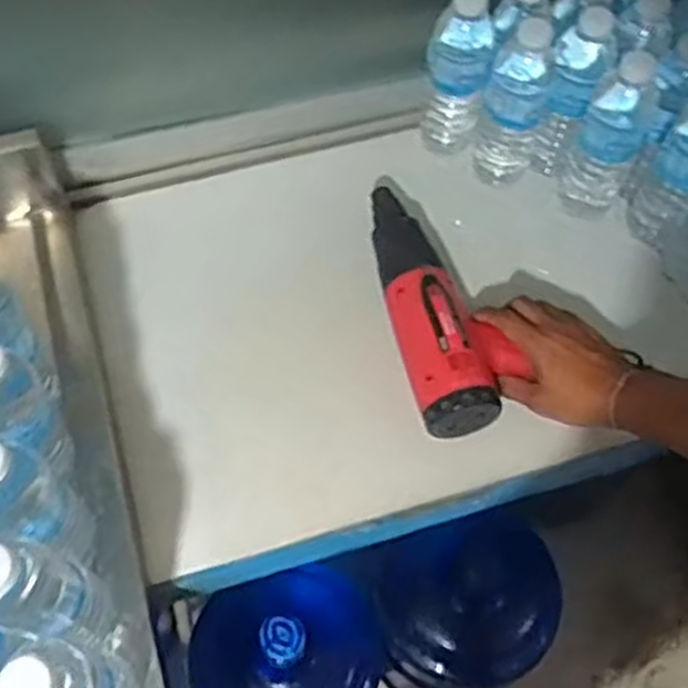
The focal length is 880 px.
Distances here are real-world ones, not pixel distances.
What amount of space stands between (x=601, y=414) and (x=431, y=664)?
0.561 metres

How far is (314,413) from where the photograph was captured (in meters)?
0.848

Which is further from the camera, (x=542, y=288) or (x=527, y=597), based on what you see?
(x=527, y=597)

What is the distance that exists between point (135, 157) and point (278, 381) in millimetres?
292

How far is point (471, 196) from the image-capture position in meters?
0.958

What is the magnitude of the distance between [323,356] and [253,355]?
0.227 feet

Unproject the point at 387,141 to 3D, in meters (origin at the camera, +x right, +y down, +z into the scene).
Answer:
(0.049, -0.225, 0.971)

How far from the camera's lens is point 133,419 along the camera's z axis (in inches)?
33.14

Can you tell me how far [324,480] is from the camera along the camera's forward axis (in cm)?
82.3

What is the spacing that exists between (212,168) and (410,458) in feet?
1.274

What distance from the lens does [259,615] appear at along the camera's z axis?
113.1 centimetres

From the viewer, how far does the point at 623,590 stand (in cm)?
152.3

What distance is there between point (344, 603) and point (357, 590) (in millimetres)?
25

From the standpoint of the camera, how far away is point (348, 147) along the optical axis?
0.972 meters

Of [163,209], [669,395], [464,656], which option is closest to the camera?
[669,395]

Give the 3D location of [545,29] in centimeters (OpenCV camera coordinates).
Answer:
(18.0, -28.1, 77.7)

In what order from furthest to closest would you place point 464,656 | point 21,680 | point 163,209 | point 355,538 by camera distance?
point 464,656 > point 163,209 > point 355,538 > point 21,680

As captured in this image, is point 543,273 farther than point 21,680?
Yes

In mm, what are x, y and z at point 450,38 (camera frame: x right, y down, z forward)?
(110, -314, 894)

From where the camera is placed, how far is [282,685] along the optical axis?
113.6 centimetres

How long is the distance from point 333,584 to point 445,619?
175mm

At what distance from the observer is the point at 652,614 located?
5.026 ft

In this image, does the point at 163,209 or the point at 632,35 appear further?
the point at 163,209
